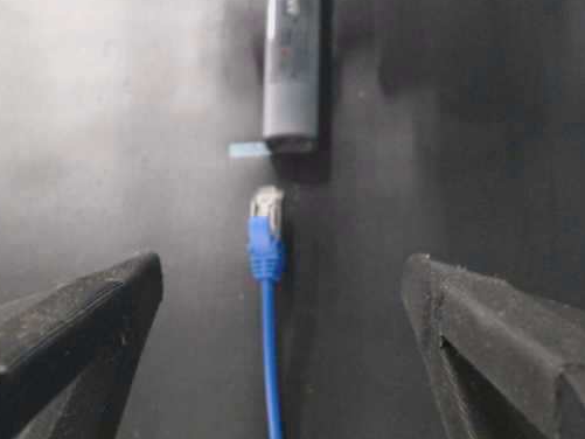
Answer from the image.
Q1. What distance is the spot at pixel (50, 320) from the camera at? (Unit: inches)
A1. 4.2

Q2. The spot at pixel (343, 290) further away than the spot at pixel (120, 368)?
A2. Yes

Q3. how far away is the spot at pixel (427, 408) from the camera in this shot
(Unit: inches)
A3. 10.9

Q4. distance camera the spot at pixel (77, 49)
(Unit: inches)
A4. 13.0

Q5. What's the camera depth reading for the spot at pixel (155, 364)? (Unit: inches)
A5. 11.2

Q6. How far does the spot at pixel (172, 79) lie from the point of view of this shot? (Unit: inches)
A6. 12.8

